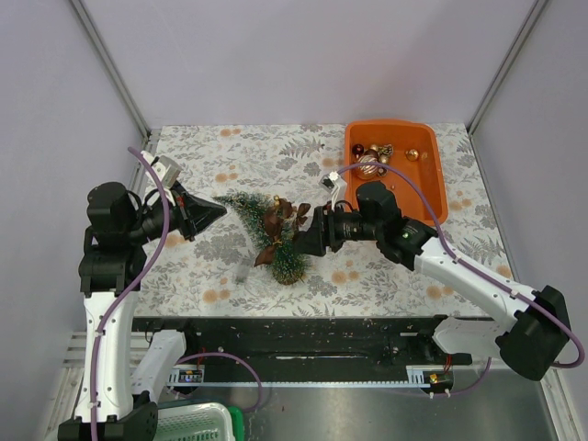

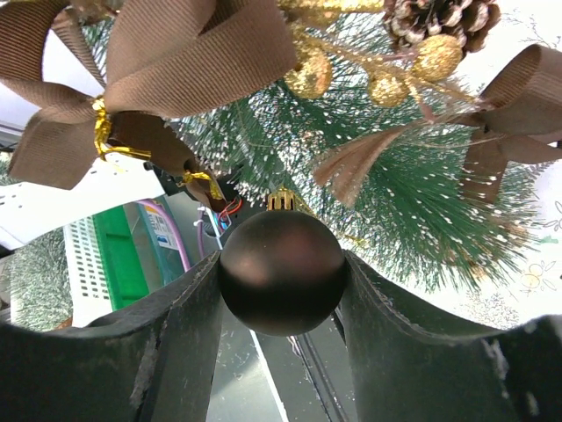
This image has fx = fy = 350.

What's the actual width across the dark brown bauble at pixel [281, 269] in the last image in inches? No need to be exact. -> 2
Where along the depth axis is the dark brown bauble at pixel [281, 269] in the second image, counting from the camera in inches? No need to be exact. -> 5
